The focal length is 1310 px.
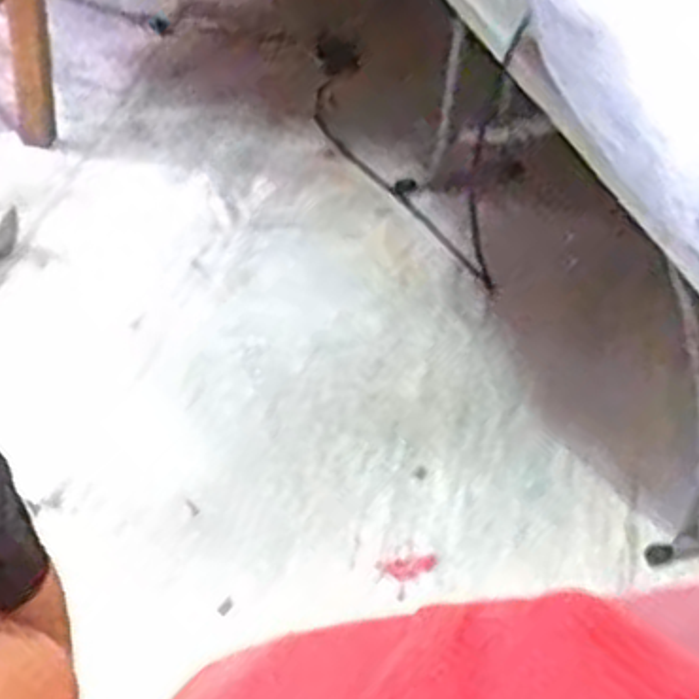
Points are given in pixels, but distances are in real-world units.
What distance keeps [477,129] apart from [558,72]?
0.31 m

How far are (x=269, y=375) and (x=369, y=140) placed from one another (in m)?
0.50

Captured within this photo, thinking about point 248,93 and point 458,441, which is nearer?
point 458,441

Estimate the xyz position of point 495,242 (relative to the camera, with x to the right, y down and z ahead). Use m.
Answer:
(0.200, -0.146, 1.794)

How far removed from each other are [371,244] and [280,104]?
15.71 inches

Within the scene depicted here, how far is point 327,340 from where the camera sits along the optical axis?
175.6 centimetres

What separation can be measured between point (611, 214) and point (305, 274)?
534 millimetres

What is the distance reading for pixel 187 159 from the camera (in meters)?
2.04

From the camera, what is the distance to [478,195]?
179.8 centimetres

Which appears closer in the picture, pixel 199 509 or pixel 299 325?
pixel 199 509

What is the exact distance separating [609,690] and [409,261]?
1488 millimetres

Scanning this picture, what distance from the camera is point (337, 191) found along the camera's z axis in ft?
6.78

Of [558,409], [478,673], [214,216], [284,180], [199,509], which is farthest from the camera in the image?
[284,180]

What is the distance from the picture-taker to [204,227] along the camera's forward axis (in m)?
1.94

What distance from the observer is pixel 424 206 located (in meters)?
1.92

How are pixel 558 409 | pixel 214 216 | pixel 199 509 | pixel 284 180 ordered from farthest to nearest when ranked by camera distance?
pixel 284 180 > pixel 214 216 > pixel 558 409 > pixel 199 509

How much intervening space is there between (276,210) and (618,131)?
836mm

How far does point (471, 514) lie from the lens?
1.56m

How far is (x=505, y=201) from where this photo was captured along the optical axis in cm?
175.3

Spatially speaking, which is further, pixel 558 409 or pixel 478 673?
pixel 558 409

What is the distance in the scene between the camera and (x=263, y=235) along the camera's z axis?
2.05m

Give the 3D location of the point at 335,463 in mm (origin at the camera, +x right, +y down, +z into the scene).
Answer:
(-17, 138, 1591)

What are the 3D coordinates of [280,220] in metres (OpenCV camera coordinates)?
(-0.108, -0.204, 2.100)
